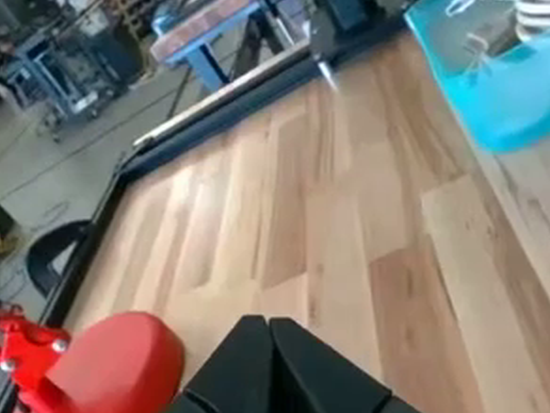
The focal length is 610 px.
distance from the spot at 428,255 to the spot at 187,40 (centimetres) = 167
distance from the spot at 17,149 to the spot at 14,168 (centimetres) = 17
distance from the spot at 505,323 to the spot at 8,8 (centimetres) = 526
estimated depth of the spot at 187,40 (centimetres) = 192
